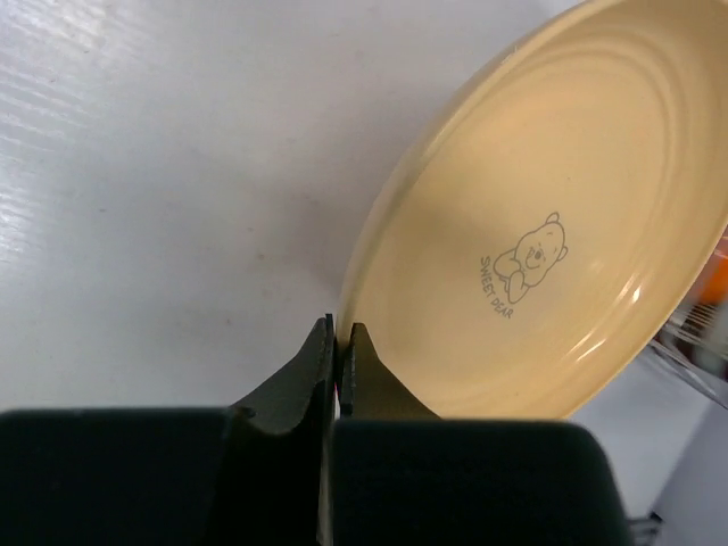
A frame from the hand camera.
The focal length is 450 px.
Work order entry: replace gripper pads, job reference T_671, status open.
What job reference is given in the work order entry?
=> The job reference is T_671.
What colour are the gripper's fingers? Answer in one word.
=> Black
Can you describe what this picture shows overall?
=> A dark gripper at the bottom of the view is holding a plate by its rim, tilted above a pale, lightly marked surface. The plate has a small line drawing of a bear and some lettering in the middle. Blurry objects, including something orange, are visible along the right side.
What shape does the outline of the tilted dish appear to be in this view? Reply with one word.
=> Oval
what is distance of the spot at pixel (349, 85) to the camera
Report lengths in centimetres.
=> about 22.0 centimetres
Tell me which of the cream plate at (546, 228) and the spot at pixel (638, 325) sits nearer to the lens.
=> the cream plate at (546, 228)
